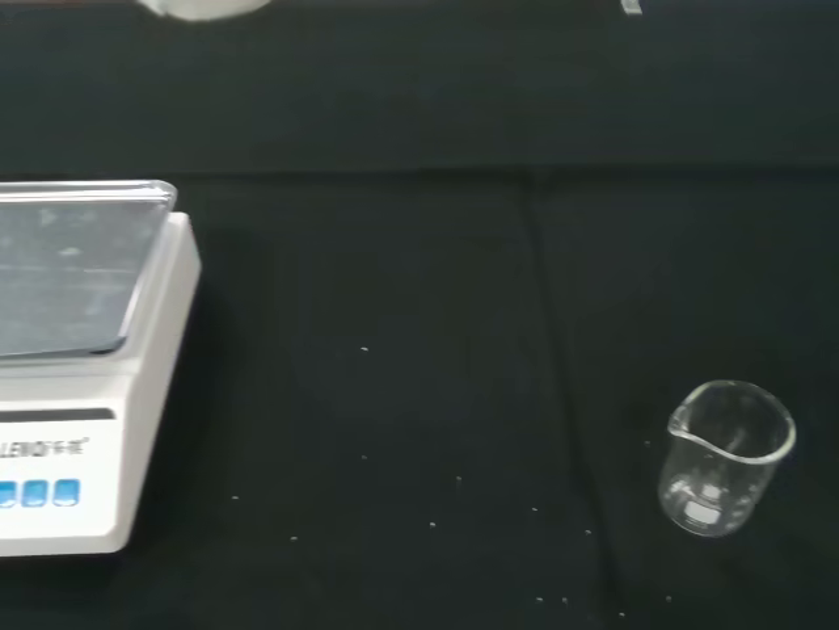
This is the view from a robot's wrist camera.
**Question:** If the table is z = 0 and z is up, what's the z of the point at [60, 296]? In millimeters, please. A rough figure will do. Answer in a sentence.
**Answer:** It's 74 millimeters up.

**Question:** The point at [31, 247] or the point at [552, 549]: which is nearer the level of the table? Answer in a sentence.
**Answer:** The point at [552, 549] is lower.

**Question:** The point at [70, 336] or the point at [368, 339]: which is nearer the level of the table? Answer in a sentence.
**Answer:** The point at [368, 339] is lower.

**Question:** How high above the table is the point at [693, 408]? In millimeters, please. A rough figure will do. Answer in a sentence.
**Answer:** It's 68 millimeters up.

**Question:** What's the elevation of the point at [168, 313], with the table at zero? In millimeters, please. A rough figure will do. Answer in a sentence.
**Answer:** It's 41 millimeters up.

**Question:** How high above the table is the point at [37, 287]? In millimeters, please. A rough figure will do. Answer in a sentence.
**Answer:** Its height is 73 millimeters.

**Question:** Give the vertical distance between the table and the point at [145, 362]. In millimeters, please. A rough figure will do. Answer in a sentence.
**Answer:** Its height is 53 millimeters.

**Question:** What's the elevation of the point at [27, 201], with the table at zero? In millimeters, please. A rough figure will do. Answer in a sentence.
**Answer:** It's 74 millimeters up.

